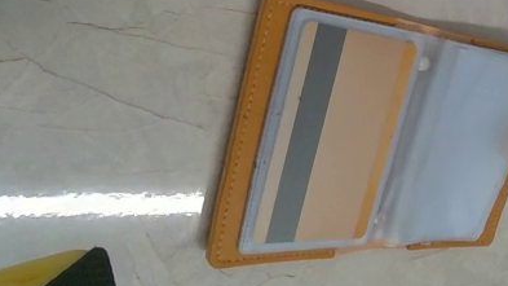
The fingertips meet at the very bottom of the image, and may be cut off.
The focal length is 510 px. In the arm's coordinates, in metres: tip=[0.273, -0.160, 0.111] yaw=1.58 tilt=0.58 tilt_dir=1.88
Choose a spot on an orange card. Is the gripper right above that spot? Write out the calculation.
Orange card: pixel (339, 136)
Spot straight below the gripper: (168, 122)
Gap right in the image ~ 0.062 m
Gap up in the image ~ -0.016 m
Image right, in the arm's axes = (cos(yaw), sin(yaw)) = (cos(1.58), sin(1.58)) = (-0.009, 1.000)
Image up, in the arm's axes = (-sin(yaw), cos(yaw)) = (-1.000, -0.009)
Move = gap right * image right + gap up * image up = 0.062 * (-0.009, 1.000) + (-0.016) * (-1.000, -0.009) = (0.015, 0.062) m
Target = tip + move = (0.273, -0.160) + (0.015, 0.062) = (0.288, -0.098) m
Distance to move = sqrt(0.015**2 + 0.062**2) = 0.064 m
Lined up (within 0.02 m)? 0.064 >= 0.02, so no
